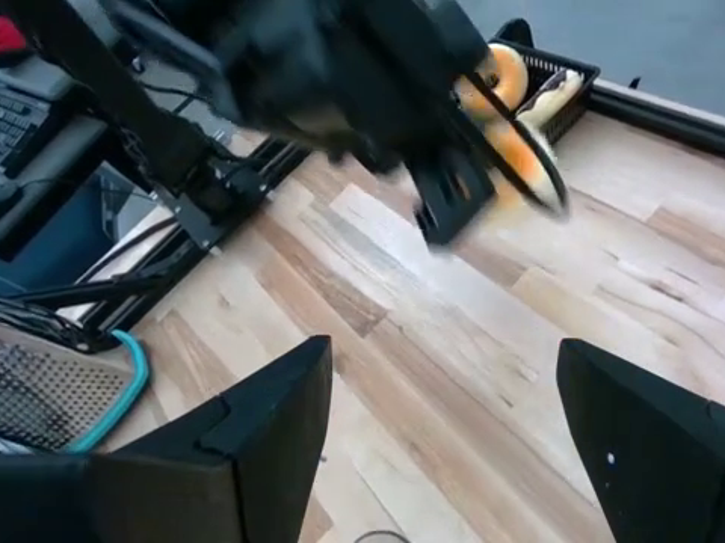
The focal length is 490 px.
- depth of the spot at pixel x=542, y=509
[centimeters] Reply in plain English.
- Measured from the camera, the spot at pixel x=542, y=509 is 36.7 cm away.
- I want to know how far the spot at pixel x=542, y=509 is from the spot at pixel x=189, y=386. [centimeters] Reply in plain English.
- The spot at pixel x=542, y=509 and the spot at pixel x=189, y=386 sit about 40.9 cm from each other.
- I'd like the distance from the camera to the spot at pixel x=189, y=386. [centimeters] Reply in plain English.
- The depth of the spot at pixel x=189, y=386 is 59.0 cm.
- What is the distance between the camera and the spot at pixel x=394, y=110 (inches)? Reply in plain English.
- Along the camera's viewing axis, the spot at pixel x=394, y=110 is 8.5 in out.
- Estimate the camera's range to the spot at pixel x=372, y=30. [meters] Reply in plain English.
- Along the camera's viewing axis, the spot at pixel x=372, y=30 is 0.205 m out.
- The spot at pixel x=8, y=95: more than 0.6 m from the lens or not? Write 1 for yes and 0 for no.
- 1
